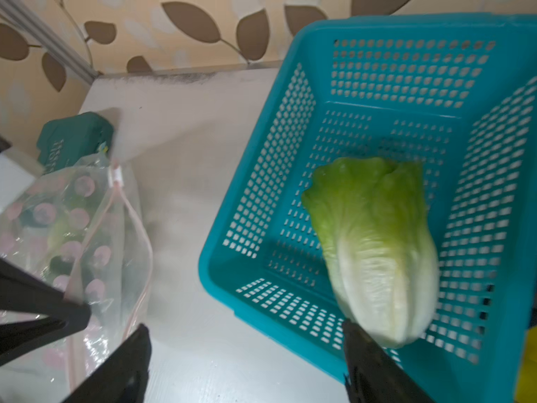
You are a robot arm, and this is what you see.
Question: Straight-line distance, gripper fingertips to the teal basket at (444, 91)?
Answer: around 37.3 cm

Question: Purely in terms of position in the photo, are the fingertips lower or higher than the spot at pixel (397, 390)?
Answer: higher

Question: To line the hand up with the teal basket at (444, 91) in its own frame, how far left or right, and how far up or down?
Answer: right by 25.1 cm, then up by 7.6 cm

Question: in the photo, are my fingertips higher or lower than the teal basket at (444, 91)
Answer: lower

